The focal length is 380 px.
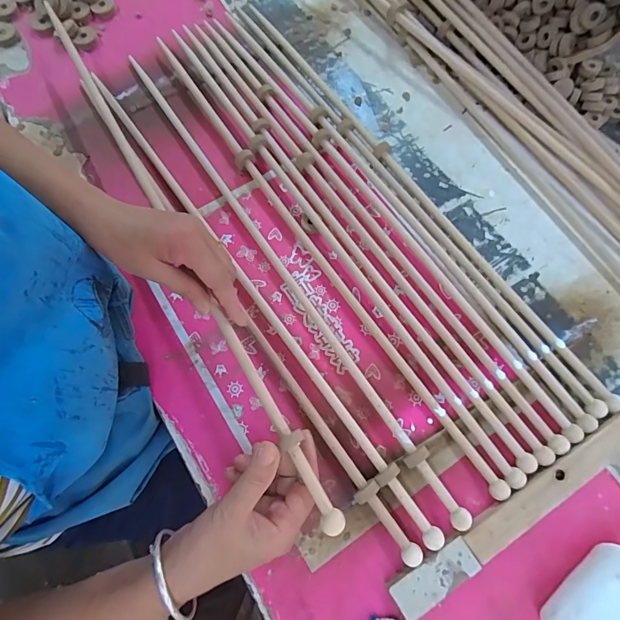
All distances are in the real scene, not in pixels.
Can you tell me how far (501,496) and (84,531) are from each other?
1.513 ft

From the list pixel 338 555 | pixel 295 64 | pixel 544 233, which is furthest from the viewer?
pixel 295 64

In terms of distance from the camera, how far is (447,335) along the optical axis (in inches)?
16.58

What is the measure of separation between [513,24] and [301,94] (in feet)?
0.997

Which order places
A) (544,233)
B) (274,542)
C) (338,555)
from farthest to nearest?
(544,233)
(338,555)
(274,542)

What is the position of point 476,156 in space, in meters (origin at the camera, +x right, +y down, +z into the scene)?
(0.219, -0.202, 0.501)

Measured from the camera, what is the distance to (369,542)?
14.46 inches

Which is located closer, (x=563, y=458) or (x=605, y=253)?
(x=563, y=458)

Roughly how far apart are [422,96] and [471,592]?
58.6cm

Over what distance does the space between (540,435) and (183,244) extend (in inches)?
15.23

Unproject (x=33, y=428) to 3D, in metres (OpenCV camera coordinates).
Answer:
(-0.169, 0.073, 0.233)

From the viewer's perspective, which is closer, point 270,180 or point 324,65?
point 270,180

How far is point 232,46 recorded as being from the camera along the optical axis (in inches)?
21.30

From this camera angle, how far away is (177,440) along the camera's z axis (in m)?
0.390

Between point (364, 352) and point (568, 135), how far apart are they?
1.246 feet

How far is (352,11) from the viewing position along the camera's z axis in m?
0.578

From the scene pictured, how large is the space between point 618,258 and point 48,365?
584 millimetres

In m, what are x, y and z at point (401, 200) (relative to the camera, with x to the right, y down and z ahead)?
(0.113, -0.136, 0.473)

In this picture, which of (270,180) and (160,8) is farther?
(160,8)

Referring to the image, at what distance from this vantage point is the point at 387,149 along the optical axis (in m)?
0.484

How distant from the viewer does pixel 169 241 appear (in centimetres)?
30.7

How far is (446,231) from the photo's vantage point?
45.9cm

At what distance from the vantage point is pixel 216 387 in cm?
40.8
